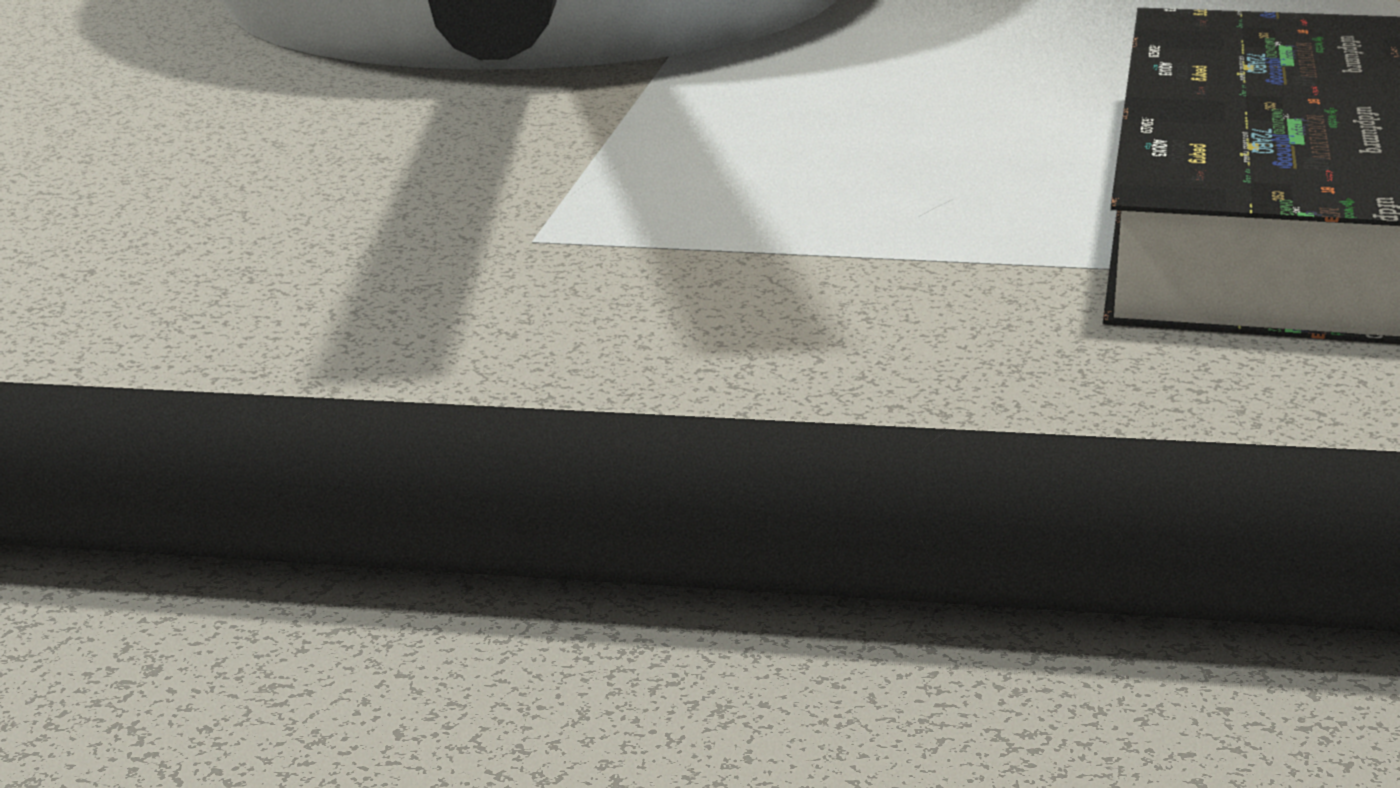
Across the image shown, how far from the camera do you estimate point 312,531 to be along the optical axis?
0.949ft

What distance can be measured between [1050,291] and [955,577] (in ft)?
0.437

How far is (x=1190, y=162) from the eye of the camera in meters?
0.392

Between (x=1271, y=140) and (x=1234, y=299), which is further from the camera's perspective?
(x=1271, y=140)

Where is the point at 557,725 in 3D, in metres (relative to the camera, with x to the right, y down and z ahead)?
(-0.019, 0.043, 0.263)

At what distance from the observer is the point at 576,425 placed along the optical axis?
11.29 inches

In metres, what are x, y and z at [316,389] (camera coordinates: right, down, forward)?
(-0.069, -0.001, 0.362)

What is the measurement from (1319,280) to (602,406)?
133 millimetres

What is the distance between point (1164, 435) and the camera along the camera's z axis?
33.8cm

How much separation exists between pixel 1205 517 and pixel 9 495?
0.558 ft

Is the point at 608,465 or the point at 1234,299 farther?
the point at 1234,299

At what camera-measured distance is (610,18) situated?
0.541 metres

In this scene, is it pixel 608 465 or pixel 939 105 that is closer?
pixel 608 465

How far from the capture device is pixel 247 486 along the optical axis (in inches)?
11.36

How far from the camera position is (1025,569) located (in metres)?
0.273

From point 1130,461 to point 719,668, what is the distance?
0.062 meters

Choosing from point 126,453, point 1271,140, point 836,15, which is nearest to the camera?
point 126,453

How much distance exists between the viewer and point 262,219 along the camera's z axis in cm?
44.5

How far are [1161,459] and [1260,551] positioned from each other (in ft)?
0.059

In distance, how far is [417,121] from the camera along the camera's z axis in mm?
509

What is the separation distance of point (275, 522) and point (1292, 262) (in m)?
0.192

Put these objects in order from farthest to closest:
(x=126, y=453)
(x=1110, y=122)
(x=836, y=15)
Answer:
(x=836, y=15) → (x=1110, y=122) → (x=126, y=453)

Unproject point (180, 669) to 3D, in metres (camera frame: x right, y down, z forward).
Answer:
(-0.071, 0.038, 0.278)
